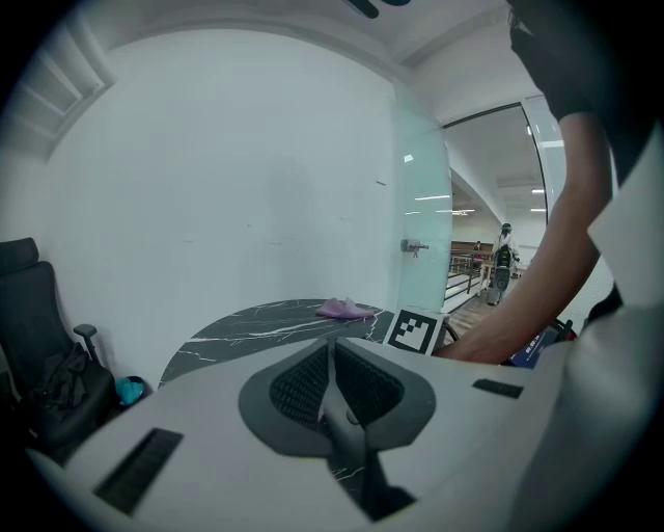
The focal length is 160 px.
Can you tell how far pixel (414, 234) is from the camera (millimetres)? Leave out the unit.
1052
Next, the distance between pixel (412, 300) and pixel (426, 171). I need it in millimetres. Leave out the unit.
1045
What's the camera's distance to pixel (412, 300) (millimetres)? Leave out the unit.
1135
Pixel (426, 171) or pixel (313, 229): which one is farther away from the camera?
pixel (426, 171)
